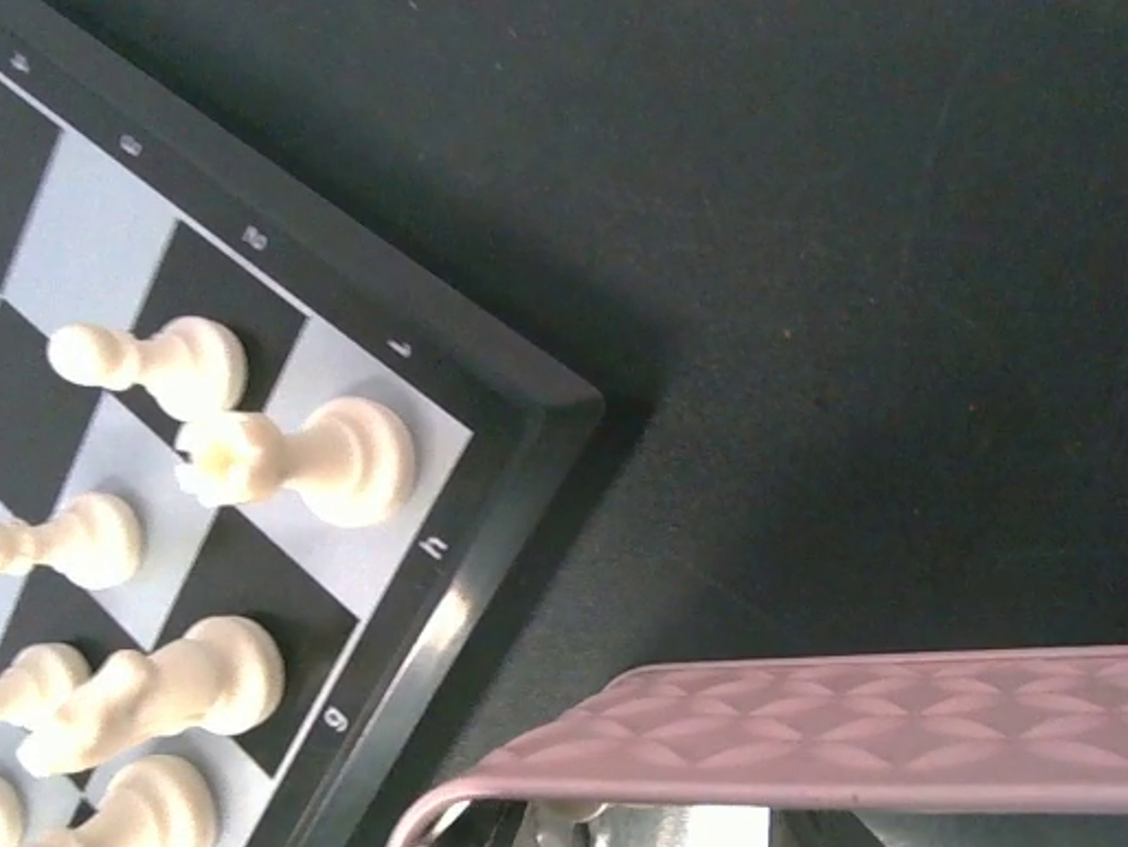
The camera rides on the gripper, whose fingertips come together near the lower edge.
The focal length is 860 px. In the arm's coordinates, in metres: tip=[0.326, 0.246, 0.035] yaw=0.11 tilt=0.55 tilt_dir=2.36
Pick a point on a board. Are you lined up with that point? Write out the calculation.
Board: at (93, 202)
Going straight down, the gripper lands at: (718, 762)
Gap right in the image ≈ -0.102 m
Gap up in the image ≈ 0.087 m
Image right, in the arm's axes = (cos(yaw), sin(yaw)) = (cos(0.11), sin(0.11)) = (0.994, 0.110)
Image up, in the arm's axes = (-sin(yaw), cos(yaw)) = (-0.110, 0.994)
Move = gap right × image right + gap up × image up = -0.102 × (0.994, 0.110) + 0.087 × (-0.110, 0.994) = (-0.111, 0.075) m
Goal = tip + move = (0.326, 0.246) + (-0.111, 0.075) = (0.215, 0.321) m
Length of the move = √((-0.111)² + 0.075²) = 0.134 m
Lined up (within 0.02 m)? 0.134 ≥ 0.02, so no
